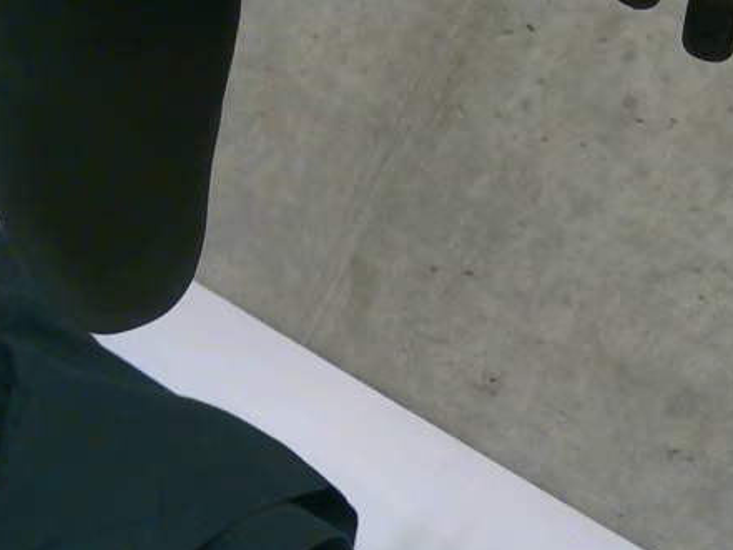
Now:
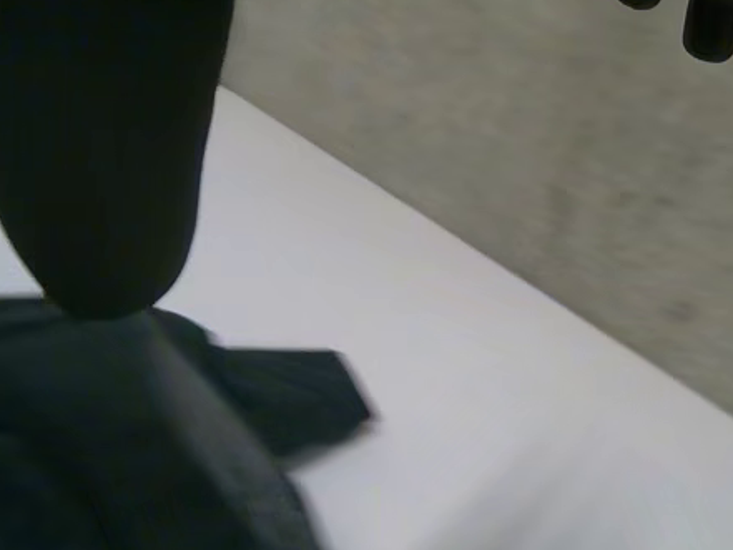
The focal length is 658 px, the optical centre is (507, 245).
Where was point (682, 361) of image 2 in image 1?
[491, 436]
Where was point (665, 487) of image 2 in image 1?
out of view
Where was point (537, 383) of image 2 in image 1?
[338, 474]
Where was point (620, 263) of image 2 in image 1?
[427, 337]
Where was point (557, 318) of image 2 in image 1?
[361, 398]
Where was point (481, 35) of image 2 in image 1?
[278, 100]
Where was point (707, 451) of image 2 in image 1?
[517, 530]
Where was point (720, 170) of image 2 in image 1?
[523, 243]
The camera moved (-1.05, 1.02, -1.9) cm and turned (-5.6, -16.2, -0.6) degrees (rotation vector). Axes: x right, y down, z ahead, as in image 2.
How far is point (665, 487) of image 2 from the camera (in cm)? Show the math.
In image 1: out of view, so can't triangulate
Depth ≈ 56.0 cm
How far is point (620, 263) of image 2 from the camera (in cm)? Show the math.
In image 1: (427, 337)
Lens distortion: small
Without the rotation = (427, 337) rotated by (5.6, 16.2, 0.6) degrees = (614, 272)
Disparity in y = 272 - 263 = 9 px, too small to triangulate
Depth ≈ 74.2 cm
